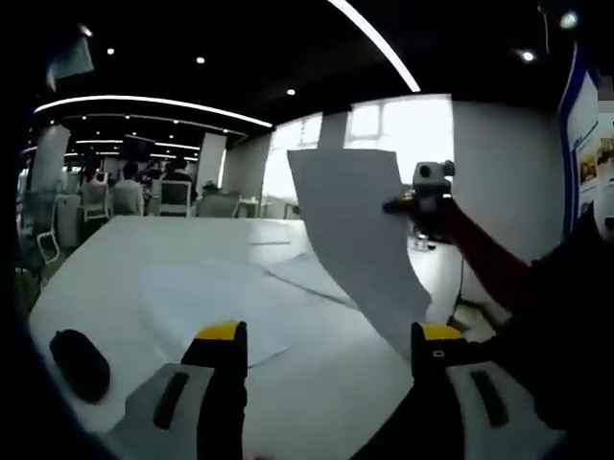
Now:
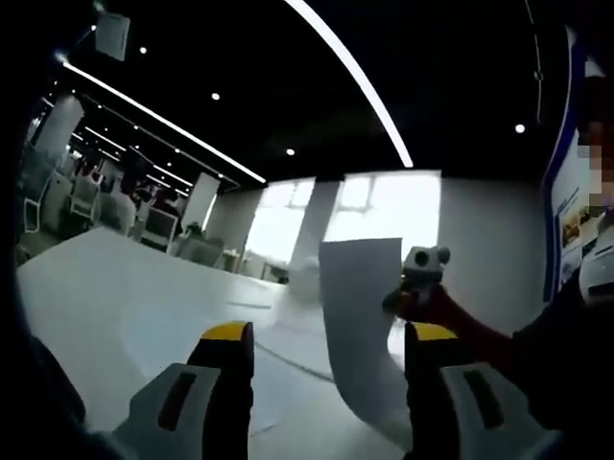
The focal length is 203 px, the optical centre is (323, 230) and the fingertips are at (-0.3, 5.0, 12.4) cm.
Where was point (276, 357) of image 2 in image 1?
[297, 287]
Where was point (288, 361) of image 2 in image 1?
[308, 290]
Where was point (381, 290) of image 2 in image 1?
[378, 197]
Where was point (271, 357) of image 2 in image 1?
[292, 287]
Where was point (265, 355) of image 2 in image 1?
[286, 285]
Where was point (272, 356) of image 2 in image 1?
[293, 286]
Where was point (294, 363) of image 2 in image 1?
[313, 291]
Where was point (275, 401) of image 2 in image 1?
[291, 328]
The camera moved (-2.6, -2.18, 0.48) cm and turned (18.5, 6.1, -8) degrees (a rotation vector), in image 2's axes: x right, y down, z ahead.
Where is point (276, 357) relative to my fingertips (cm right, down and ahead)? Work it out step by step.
Same point in image 1: (297, 287)
Lens distortion: too large to triangulate
Estimated depth ~ 30.1 cm
Right of the camera ~ -8.3 cm
Down from the camera ~ 22.5 cm
From the fingertips = (right, down, depth) - fingertips = (-8.3, 22.5, 30.1) - (-0.3, 5.0, 12.4) = (-8.0, 17.5, 17.7) cm
Would the fingertips close on that exact spot? no
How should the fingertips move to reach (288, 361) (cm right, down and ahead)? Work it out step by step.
Same point in image 1: (308, 290)
Lens distortion: too large to triangulate
Estimated depth ~ 29.8 cm
Right of the camera ~ -6.2 cm
Down from the camera ~ 23.0 cm
From the fingertips = (right, down, depth) - fingertips = (-6.2, 23.0, 29.8) - (-0.3, 5.0, 12.4) = (-5.9, 18.0, 17.4) cm
Would the fingertips close on that exact spot? no
